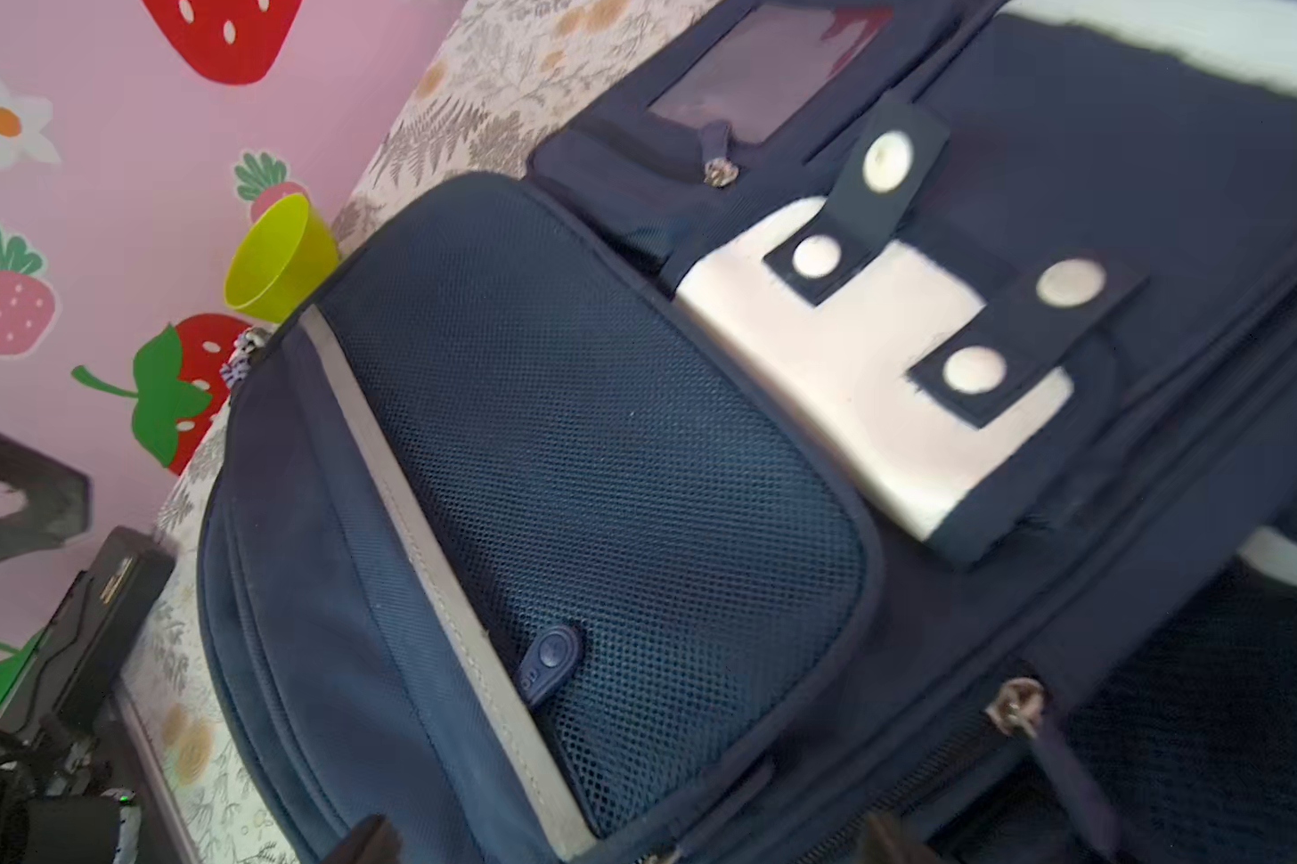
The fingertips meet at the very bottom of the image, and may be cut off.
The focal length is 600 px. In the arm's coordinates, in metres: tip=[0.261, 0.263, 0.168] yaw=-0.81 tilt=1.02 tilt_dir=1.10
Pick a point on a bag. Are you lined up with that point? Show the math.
Bag: pixel (580, 630)
Spot straight below the gripper: (717, 846)
Offset right in the picture ≈ -0.031 m
Offset up in the picture ≈ 0.047 m
Picture right, in the arm's axes = (cos(yaw), sin(yaw)) = (cos(-0.81), sin(-0.81)) = (0.689, -0.724)
Picture up, in the arm's axes = (-sin(yaw), cos(yaw)) = (0.724, 0.689)
Move = offset right · picture right + offset up · picture up = -0.031 · (0.689, -0.724) + 0.047 · (0.724, 0.689) = (0.013, 0.055) m
Goal = tip + move = (0.261, 0.263) + (0.013, 0.055) = (0.274, 0.318) m
Distance to move = √(0.013² + 0.055²) = 0.057 m
Lined up (within 0.02 m)? 0.057 ≥ 0.02, so no
